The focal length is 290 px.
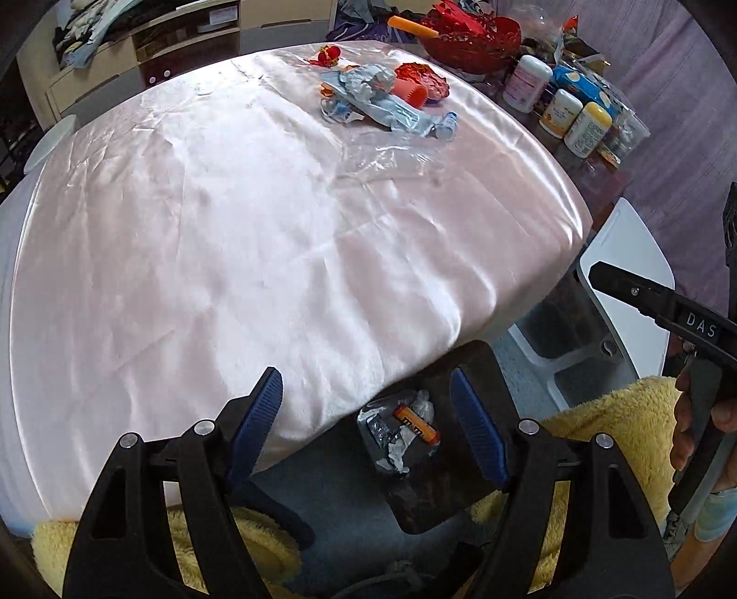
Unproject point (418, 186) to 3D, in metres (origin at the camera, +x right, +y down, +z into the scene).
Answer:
(0.041, -0.092, 0.217)

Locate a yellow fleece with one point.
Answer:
[600, 424]

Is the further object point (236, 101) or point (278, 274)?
point (236, 101)

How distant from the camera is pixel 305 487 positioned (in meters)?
0.427

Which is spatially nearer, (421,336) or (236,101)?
(421,336)

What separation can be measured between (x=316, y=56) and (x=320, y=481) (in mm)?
725

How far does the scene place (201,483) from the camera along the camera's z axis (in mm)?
50

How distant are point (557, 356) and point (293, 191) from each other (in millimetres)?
713

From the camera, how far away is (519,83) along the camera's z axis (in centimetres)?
31.7

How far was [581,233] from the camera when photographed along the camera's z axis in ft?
0.790

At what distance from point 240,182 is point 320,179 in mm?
63

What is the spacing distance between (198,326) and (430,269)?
0.150 meters

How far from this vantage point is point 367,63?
32.8 centimetres

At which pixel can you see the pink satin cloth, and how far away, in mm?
(230, 239), 171 mm

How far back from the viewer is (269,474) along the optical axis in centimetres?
42.6

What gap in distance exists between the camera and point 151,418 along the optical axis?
4.60 inches

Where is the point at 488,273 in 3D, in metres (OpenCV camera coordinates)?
(0.087, -0.018, 0.192)

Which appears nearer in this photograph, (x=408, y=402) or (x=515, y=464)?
(x=515, y=464)

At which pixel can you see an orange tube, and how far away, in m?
(417, 421), 0.483 m

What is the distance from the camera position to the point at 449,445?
18.52 inches
